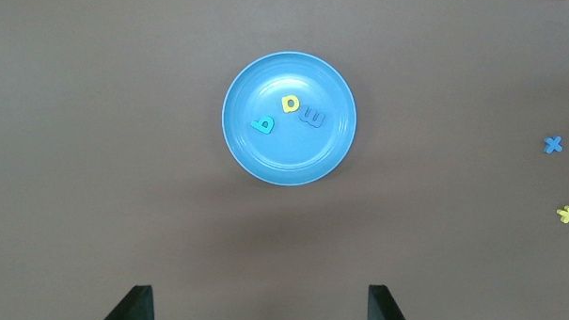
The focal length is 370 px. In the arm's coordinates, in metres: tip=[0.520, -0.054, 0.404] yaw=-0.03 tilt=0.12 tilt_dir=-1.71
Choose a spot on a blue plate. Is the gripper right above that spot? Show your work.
Blue plate: at (289, 162)
Where the gripper would land: (281, 140)
Error right in the picture ~ 0.011 m
Error up in the picture ~ -0.034 m
Picture right, in the arm's axes = (cos(yaw), sin(yaw)) = (cos(-0.03), sin(-0.03)) = (1.000, -0.030)
Picture up, in the arm's axes = (-sin(yaw), cos(yaw)) = (0.030, 1.000)
Move = error right * picture right + error up * picture up = 0.011 * (1.000, -0.030) + (-0.034) * (0.030, 1.000) = (0.010, -0.034) m
Target = tip + move = (0.520, -0.054) + (0.010, -0.034) = (0.530, -0.088) m
Distance to move = sqrt(0.010**2 + (-0.034)**2) = 0.035 m
Lined up (within 0.02 m)? 0.035 >= 0.02, so no
